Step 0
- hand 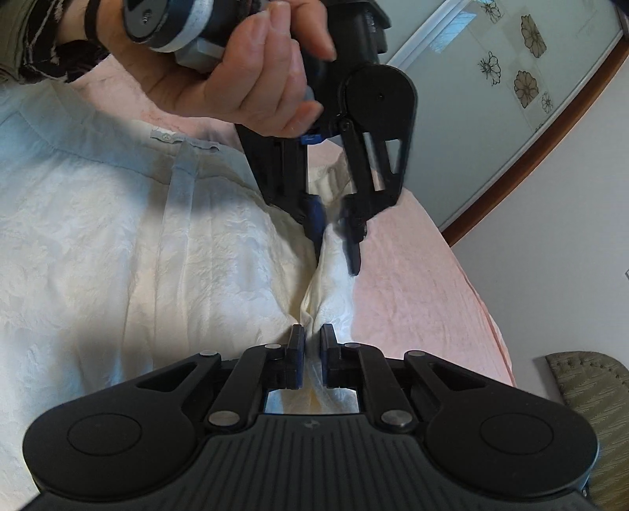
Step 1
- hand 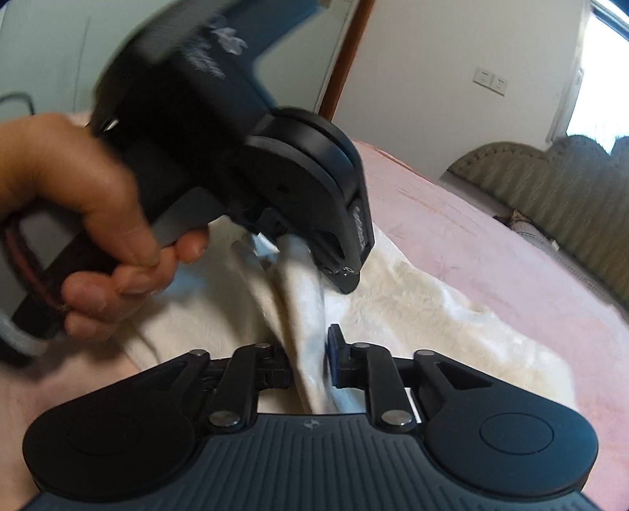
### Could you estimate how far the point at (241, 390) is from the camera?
It's about 68 mm away.

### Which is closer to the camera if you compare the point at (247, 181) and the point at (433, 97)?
It looks like the point at (247, 181) is nearer.

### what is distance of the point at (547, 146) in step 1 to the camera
That's 1027 mm.

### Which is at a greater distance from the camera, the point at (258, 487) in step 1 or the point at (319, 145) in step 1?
The point at (319, 145) in step 1 is further.

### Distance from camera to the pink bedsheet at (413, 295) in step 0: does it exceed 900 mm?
no

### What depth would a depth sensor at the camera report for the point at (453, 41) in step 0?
I'd say 675 mm.

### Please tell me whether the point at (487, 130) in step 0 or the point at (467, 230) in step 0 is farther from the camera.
The point at (467, 230) in step 0 is further away.

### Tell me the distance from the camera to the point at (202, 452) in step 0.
I'd say 46 mm.

